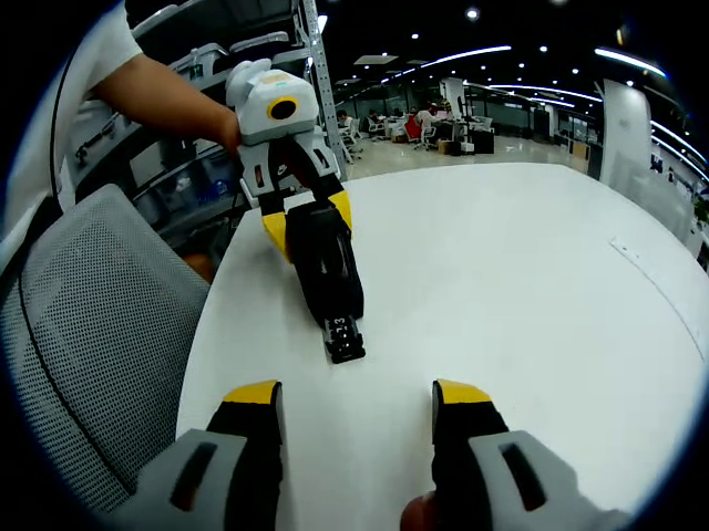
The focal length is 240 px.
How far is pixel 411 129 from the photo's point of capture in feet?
13.52

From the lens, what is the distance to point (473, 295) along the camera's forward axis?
187mm

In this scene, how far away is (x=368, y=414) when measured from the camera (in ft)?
0.41

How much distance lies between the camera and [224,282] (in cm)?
26.3

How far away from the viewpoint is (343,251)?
0.548ft

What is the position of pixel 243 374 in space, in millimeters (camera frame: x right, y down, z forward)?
(-91, 80, 156)

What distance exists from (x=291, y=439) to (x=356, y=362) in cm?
7.1

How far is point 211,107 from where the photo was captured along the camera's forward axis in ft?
0.67

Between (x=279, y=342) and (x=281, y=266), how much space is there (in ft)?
0.38

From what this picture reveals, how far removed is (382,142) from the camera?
4992 mm

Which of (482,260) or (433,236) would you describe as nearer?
(482,260)

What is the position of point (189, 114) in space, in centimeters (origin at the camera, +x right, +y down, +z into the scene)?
(-23.0, -21.8, 20.0)

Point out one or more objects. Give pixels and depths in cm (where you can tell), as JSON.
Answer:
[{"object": "tape measure", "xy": [329, 273], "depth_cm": 16.6}, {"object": "mesh office chair", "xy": [78, 366]}]

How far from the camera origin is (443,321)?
0.564 ft

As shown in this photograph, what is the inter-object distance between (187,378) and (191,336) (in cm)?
6.9

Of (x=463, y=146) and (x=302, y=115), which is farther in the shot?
(x=463, y=146)

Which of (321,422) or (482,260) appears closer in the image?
(321,422)

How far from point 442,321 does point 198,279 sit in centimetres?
29.0
